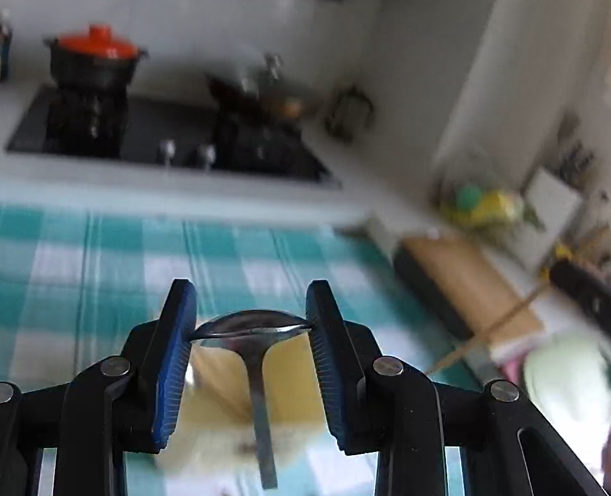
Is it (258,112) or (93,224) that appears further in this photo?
(258,112)

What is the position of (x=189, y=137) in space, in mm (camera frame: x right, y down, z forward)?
(-276, -263, 887)

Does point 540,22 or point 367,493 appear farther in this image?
point 540,22

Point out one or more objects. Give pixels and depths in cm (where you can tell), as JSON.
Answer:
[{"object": "checked teal cloth", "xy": [47, 280], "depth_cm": 47.6}, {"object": "blurred pale yellow container", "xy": [297, 382]}, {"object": "metal spoon", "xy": [252, 331], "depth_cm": 10.9}]

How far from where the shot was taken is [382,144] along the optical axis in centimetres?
120.2

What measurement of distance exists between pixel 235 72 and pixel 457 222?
0.693m

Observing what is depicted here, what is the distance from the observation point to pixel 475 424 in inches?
2.92

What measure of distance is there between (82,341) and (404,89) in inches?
42.43

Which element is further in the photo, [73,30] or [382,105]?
[382,105]

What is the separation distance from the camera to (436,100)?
1005mm

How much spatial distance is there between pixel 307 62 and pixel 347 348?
1.288 metres

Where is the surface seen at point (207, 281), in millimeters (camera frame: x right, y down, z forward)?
(-155, 56, 618)

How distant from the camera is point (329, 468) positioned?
433mm

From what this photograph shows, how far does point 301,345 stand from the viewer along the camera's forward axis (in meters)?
0.421

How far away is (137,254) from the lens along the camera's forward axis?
1.970ft

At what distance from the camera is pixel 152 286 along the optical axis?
562mm

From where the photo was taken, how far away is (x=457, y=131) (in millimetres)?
998

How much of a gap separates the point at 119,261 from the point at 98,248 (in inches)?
1.75
